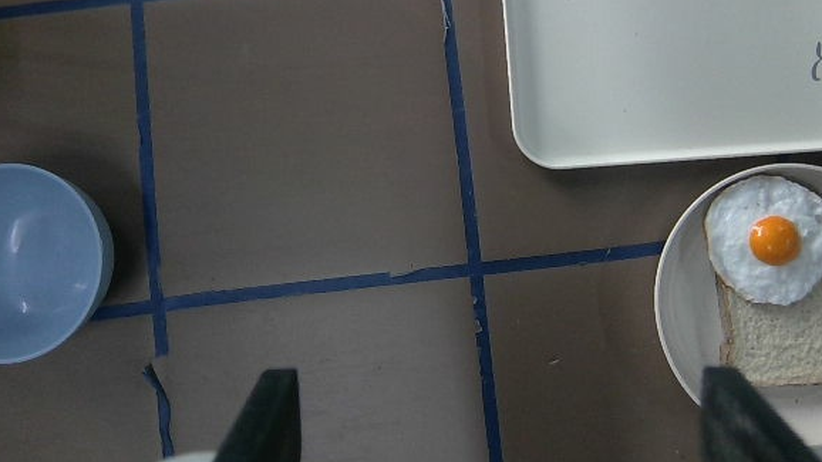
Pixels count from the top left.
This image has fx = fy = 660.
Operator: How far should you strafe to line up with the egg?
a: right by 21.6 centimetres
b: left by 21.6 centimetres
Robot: a
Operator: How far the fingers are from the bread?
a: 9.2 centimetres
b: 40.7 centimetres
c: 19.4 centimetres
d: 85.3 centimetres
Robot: b
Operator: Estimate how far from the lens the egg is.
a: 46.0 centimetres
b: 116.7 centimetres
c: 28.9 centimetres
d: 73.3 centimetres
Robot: a
